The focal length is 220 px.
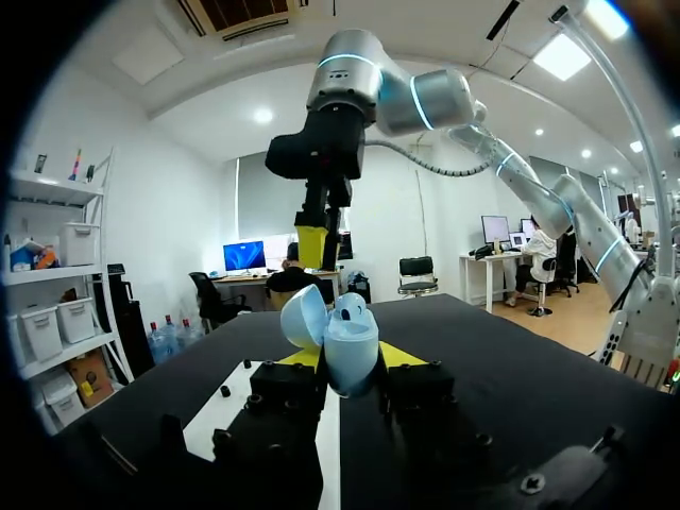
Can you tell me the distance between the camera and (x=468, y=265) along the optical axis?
248.7cm

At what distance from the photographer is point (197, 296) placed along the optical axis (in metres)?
2.175

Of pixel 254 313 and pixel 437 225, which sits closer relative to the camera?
pixel 254 313

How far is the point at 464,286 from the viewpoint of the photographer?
252.0 centimetres

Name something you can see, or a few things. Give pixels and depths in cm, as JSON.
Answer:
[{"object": "light blue plastic earbud case", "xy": [345, 341], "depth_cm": 8.8}]

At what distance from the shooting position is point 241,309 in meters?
2.016

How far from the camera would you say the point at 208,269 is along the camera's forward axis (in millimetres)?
2486

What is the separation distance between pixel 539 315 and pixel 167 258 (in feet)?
12.964

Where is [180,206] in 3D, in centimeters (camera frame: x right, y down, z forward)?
(-195.1, -60.3, 196.5)

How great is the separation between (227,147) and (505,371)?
3292mm

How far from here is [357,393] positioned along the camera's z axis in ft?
0.299

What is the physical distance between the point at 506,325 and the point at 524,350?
110 millimetres

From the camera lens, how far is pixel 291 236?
284.2 cm

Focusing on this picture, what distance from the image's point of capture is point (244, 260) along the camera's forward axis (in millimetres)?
2684

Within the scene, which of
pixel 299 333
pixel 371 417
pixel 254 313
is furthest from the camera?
pixel 254 313

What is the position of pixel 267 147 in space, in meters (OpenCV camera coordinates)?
(-1.164, -1.567, 2.693)

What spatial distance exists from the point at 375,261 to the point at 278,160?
2.573 m

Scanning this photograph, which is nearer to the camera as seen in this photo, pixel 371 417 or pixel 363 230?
pixel 371 417
